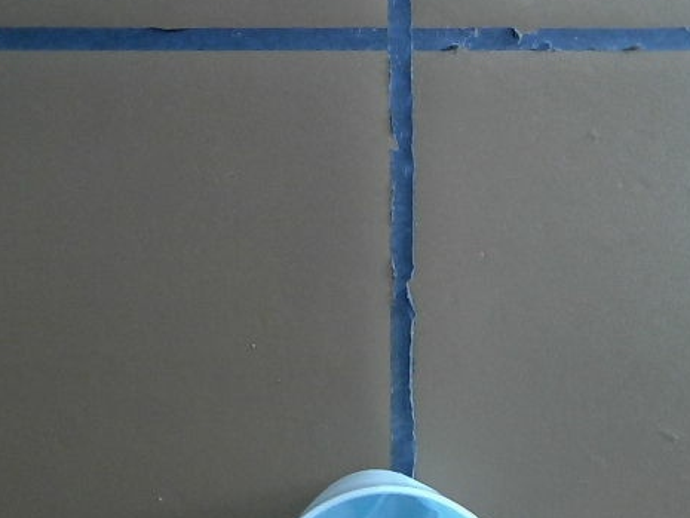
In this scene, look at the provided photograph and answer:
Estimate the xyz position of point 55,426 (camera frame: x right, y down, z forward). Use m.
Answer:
(-0.115, 0.067, 0.272)

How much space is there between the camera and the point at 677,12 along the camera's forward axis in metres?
0.293

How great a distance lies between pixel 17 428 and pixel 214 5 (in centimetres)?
19.0

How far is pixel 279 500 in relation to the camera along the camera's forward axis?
269 millimetres

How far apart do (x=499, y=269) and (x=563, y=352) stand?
0.042 m

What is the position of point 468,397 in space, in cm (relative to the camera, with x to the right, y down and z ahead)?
(5.0, 5.6, 27.4)

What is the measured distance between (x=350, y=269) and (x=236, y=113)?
0.263 ft

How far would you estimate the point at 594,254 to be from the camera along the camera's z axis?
281 millimetres

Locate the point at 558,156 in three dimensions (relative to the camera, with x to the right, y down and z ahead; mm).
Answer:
(89, -42, 286)

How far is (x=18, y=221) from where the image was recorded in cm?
28.1

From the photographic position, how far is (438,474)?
0.271 meters

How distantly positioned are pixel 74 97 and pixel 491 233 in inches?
7.13

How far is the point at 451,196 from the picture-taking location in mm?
284

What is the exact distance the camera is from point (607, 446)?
0.272 meters

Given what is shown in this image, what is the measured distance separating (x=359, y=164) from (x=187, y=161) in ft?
0.232

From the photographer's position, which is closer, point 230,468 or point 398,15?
point 230,468

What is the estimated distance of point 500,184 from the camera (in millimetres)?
284

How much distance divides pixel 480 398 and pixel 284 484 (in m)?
0.086

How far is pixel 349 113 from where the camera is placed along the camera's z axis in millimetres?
287

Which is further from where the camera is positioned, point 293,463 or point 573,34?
point 573,34
